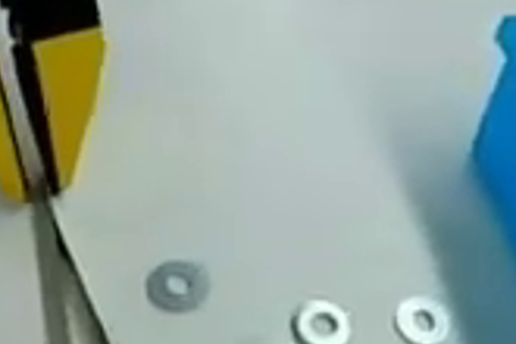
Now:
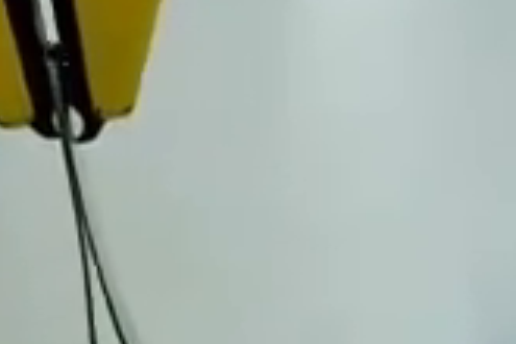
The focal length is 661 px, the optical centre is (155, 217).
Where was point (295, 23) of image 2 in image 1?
out of view
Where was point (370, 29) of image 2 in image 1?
out of view
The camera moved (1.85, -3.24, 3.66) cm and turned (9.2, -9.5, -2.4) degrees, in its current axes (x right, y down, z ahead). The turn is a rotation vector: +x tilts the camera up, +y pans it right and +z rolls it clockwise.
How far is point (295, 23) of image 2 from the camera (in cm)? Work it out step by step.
Match in image 1: out of view, so can't triangulate
Estimated depth ≈ 34.8 cm
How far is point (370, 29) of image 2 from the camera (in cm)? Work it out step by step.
Match in image 1: out of view, so can't triangulate
Estimated depth ≈ 33.8 cm
